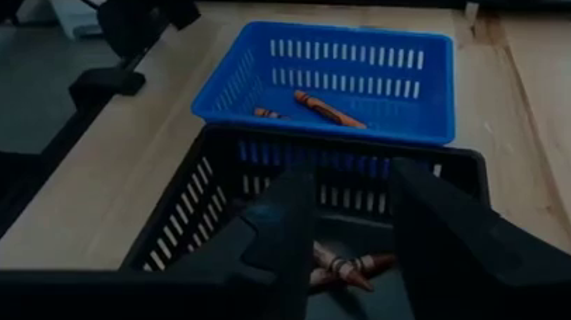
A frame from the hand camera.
Q: How far does the crayon at column 304, row 97 sit from the gripper fingertips? Answer in cm.
A: approx. 24.2 cm
Q: How far to the side of the end effector does the black basket at column 238, row 159 lie? Answer in cm.
A: left: 5.1 cm
Q: What is the remaining forward travel for the fingers to reach the black basket at column 238, row 159? Answer in cm.
A: approx. 14.3 cm
